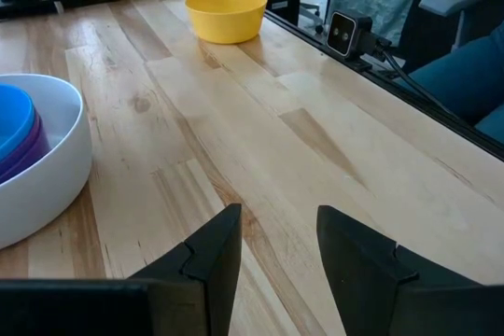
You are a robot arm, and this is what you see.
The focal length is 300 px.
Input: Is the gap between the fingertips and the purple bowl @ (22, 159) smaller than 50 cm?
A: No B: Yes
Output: B
